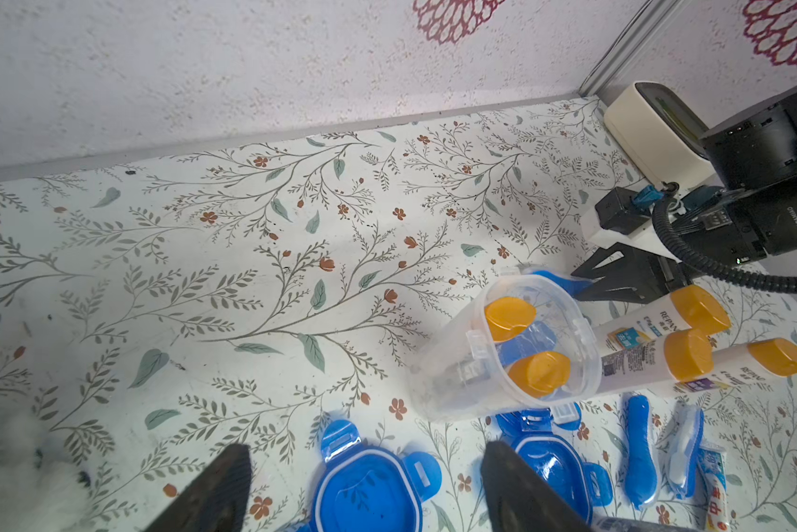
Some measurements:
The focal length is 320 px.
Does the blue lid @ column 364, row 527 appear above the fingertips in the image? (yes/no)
No.

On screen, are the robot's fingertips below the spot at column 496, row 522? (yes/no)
No.

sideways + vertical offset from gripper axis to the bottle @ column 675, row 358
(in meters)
Right 0.242 m, then down 0.080 m.

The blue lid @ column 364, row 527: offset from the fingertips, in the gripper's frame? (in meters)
Left 0.008 m, then down 0.174 m, then forward 0.071 m.

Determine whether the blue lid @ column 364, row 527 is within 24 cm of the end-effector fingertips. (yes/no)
Yes.

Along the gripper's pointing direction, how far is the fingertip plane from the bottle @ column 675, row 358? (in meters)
Around 0.138 m.

